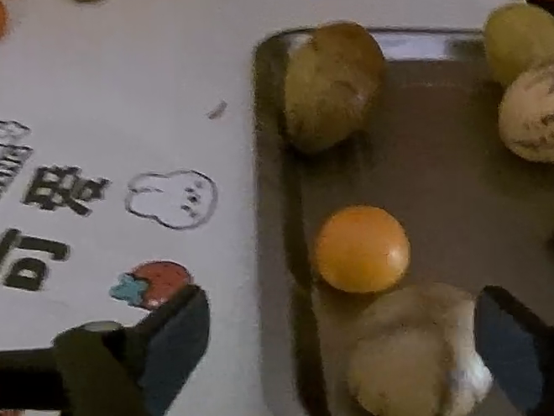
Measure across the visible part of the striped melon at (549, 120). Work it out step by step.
Real span ~ 5.0 cm
Edges: (549, 64), (549, 162)
Apparent span = 162 - 64 = 98 px
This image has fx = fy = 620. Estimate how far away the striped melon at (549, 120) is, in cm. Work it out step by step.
Distance from the camera = focal length * real span / apparent span = 620 * 5.0 / 98 = 31.6 cm
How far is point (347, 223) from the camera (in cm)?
23.1
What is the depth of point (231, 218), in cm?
26.8
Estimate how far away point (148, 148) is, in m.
0.301
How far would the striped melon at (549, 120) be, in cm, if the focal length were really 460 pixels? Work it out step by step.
Distance from the camera = focal length * real span / apparent span = 460 * 5.0 / 98 = 23.5 cm
